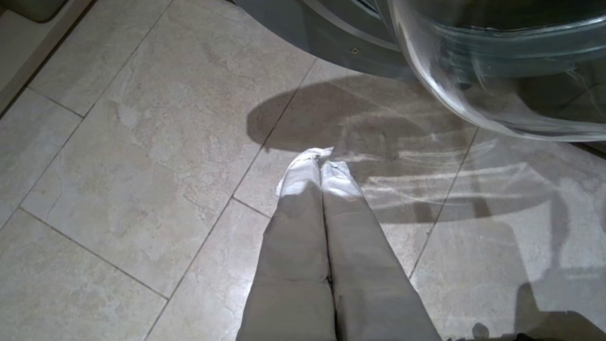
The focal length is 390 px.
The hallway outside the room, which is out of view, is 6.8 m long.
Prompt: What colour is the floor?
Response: Beige.

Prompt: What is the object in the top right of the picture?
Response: It looks like the open, round, see-through door of a front-loading washing machine or dryer.

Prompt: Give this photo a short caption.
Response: Gripper near an open laundry machine

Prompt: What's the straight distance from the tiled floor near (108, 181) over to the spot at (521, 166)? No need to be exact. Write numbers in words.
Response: seventy-six centimetres

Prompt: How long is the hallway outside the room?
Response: The hallway is 6.8 m long.

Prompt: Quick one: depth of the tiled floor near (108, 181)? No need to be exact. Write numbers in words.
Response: seventy-one centimetres

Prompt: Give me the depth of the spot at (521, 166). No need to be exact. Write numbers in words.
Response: seventy-three centimetres

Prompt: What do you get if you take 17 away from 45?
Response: Taking 17 away from 45 leaves 28.

